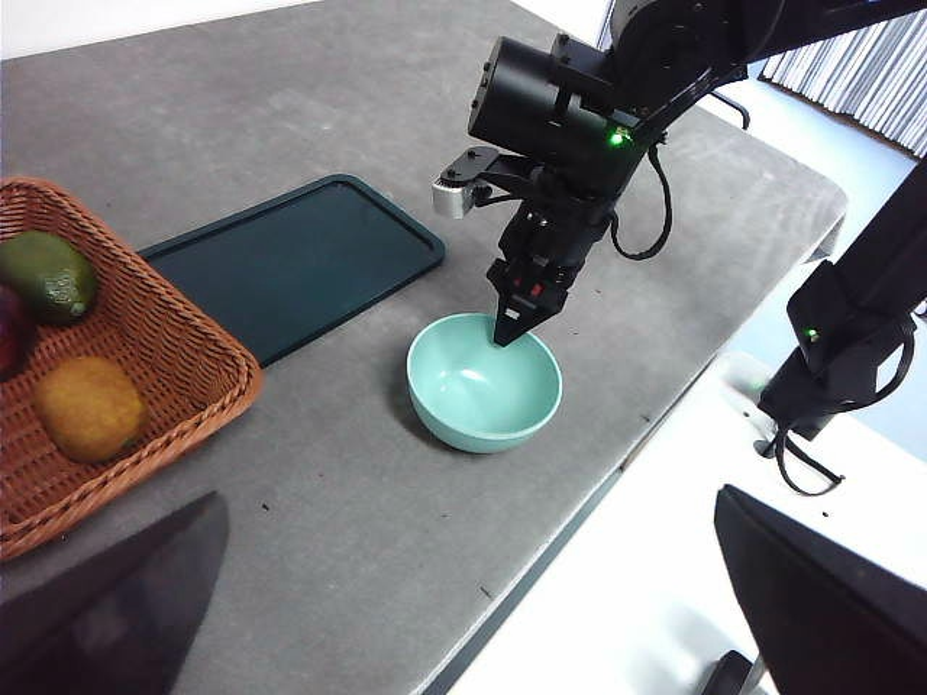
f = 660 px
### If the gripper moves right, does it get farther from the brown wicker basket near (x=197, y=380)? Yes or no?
Yes.

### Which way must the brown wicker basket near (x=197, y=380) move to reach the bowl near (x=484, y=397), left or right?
Right.

